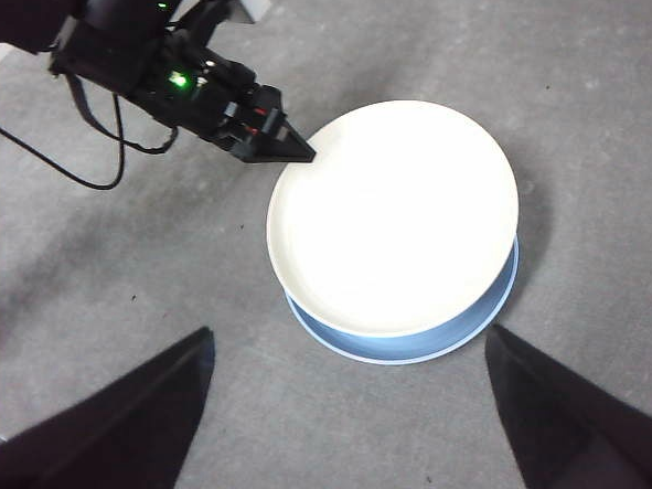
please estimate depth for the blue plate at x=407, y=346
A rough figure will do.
Around 388 mm.
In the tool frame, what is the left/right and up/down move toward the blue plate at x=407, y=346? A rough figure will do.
The offset is 45 mm to the right and 158 mm down.
